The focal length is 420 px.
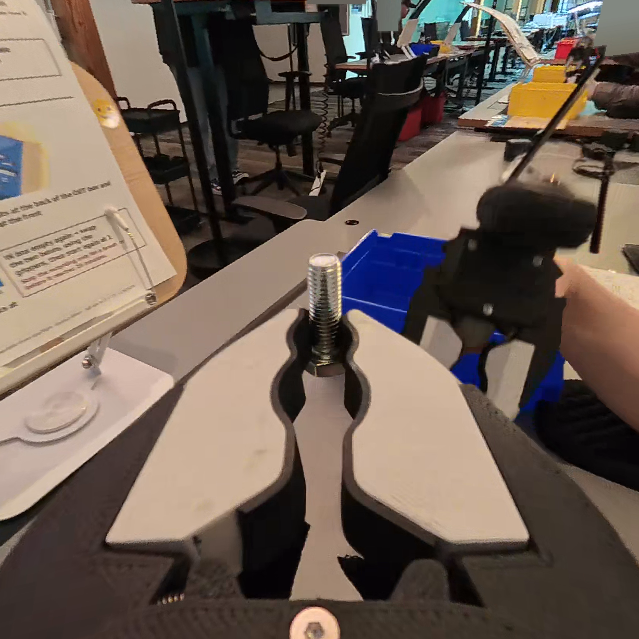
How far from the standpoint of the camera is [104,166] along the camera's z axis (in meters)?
0.419

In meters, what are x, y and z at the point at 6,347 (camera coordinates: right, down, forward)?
(-0.252, 0.024, 0.343)

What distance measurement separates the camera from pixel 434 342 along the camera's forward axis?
27.1 centimetres

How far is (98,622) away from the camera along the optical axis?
0.053 meters

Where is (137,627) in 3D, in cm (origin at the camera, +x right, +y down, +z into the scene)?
(-2.2, 3.7, 4.9)

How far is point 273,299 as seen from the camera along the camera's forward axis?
69.6cm

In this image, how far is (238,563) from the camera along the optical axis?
6.8 centimetres

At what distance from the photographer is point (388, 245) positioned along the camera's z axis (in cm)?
65.8

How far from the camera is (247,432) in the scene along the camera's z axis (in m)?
0.082

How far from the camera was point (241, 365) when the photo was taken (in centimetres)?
10.1

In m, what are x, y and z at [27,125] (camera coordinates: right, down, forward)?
(-0.245, -0.162, 0.369)

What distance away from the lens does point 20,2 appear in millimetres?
373

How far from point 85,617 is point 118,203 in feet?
1.433
